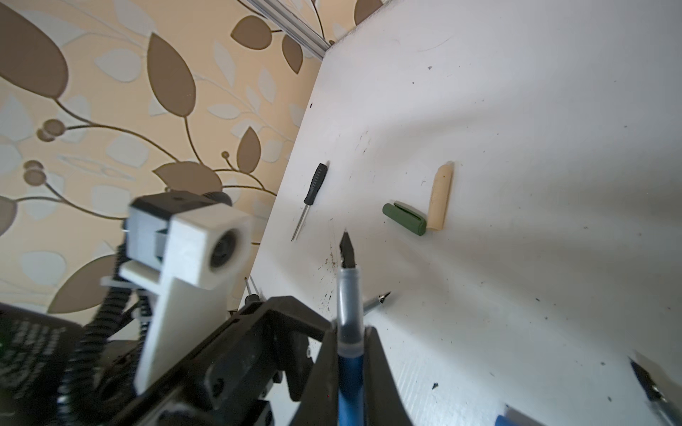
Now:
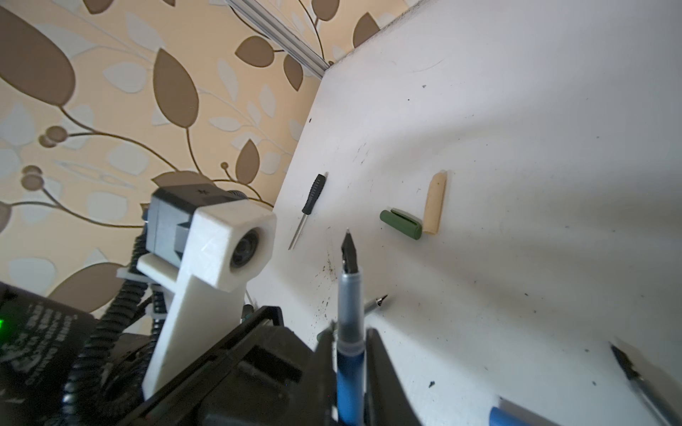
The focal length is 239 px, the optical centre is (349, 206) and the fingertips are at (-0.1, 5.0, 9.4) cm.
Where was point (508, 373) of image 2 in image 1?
[515, 380]
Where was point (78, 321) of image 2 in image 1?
[66, 333]
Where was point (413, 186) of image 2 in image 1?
[417, 178]
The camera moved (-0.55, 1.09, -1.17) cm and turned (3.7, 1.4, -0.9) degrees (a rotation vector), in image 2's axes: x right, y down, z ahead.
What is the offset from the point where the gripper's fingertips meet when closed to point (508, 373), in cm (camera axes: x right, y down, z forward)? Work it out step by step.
Match in image 1: (515, 380)
Lens distortion: small
Without the rotation = (515, 380) rotated by (-3.7, -1.4, 0.9) degrees = (512, 404)
Parallax in y = 404 - 373 = 31 px
Pixels from centre = 404 - 206 = 198 px
Depth = (focal length * move down - pixels from centre * move ahead) / parallax = (239 * 1.09 - 198 * (-1.17)) / 31 = (260.51 - (-231.66)) / 31 = 492.17 / 31 = 15.9 cm
Right of the camera: about 10.6 cm
Down from the camera: about 10.4 cm
Offset = (right, down, depth) - fingertips = (10.6, 10.4, 15.9) - (-0.1, 5.0, 9.4) = (10.7, 5.4, 6.5) cm
Between the fingers? no
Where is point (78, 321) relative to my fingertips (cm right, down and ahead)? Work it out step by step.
Match in image 1: (66, 333)
Lens distortion: small
Without the rotation = (66, 333) rotated by (-3.7, -1.4, 0.9) degrees = (38, 353)
Parallax in x = 38 - 78 = -40 px
Pixels from centre = 38 - 349 = -311 px
Depth = (focal length * move right - pixels from centre * move ahead) / parallax = (239 * (-0.55) - (-311) * (-1.17)) / (-40) = (-131.45 - 363.87) / (-40) = -495.32 / (-40) = 12.4 cm
Right of the camera: about -14.1 cm
Down from the camera: about 5.6 cm
Offset = (right, down, depth) - fingertips = (-14.1, 5.6, 12.4) - (-0.1, 5.0, 9.4) = (-14.0, 0.6, 3.0) cm
Between the fingers? no
